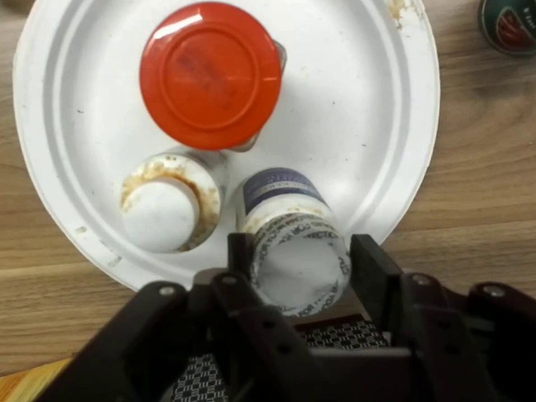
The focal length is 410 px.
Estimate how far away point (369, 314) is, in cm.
14.9
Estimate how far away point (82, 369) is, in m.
0.088
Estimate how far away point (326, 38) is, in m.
0.216
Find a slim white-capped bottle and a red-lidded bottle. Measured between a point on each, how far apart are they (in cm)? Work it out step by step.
Slim white-capped bottle: at (171, 203), depth ≈ 14.3 cm
Red-lidded bottle: at (210, 78), depth ≈ 12.0 cm
Difference in the image plane ≈ 4.0 cm
Depth difference = 14.3 - 12.0 = 2.3 cm
Straight-line distance = √(difference in the image plane² + depth difference²) = √(4.0² + 2.3²) = 4.6 cm
